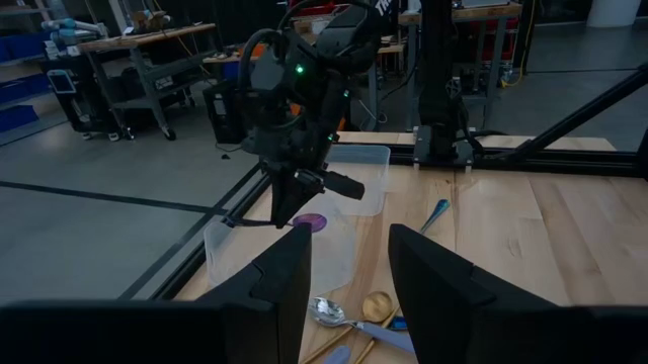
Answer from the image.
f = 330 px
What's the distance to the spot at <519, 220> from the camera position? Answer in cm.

approx. 54.9 centimeters

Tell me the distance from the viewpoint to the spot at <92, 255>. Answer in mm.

approx. 1951 millimeters

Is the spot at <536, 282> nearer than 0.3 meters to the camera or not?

no

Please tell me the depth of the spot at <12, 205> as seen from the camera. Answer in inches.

approx. 101.9 inches

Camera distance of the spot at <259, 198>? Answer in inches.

approx. 27.3 inches

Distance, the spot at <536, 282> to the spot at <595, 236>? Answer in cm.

approx. 15.7 centimeters

